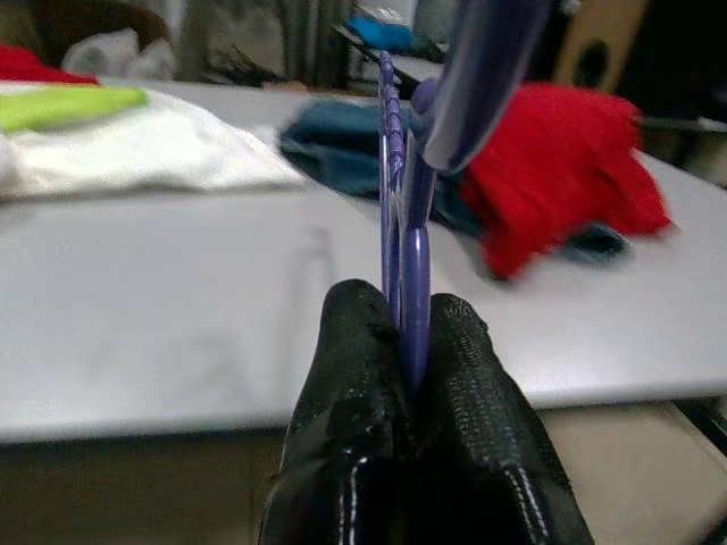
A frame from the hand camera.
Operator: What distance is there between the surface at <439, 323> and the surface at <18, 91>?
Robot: 49.6 centimetres
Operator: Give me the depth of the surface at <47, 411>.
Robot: 19.4 centimetres
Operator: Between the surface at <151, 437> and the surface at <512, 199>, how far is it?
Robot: 26.7 centimetres
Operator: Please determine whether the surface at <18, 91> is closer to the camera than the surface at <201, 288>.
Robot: nope
